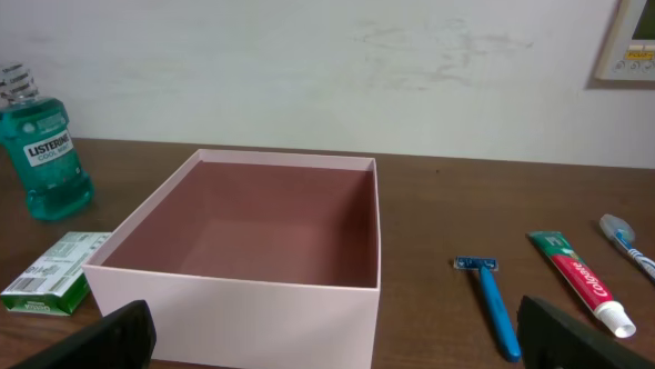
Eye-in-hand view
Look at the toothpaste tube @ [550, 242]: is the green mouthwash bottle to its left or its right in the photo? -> Left
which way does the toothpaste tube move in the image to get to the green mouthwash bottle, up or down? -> Up
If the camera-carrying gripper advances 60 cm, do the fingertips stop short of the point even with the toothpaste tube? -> No
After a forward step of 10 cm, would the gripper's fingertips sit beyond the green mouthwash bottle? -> No
